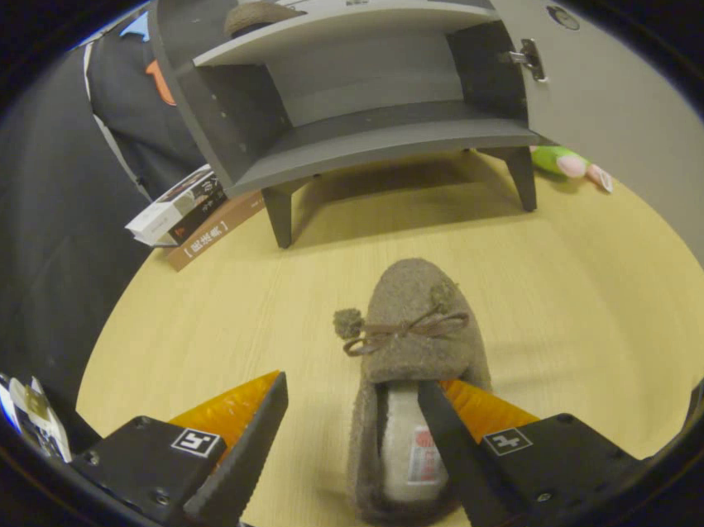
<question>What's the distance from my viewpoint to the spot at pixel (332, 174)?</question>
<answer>about 53.7 cm</answer>
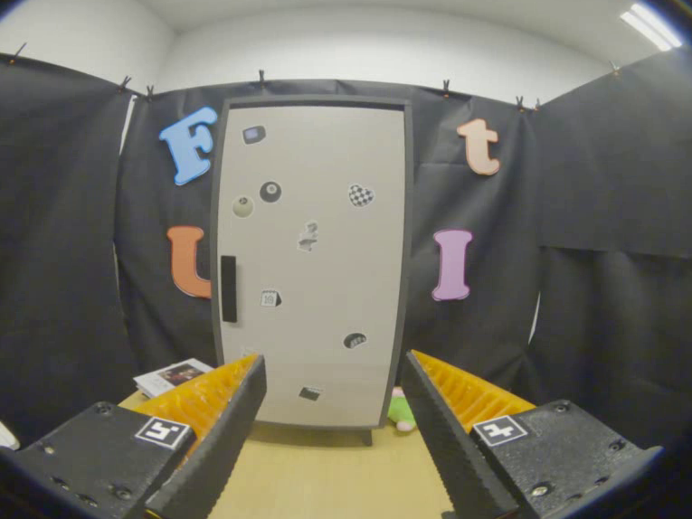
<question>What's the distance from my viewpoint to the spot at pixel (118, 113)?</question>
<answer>about 85.6 cm</answer>
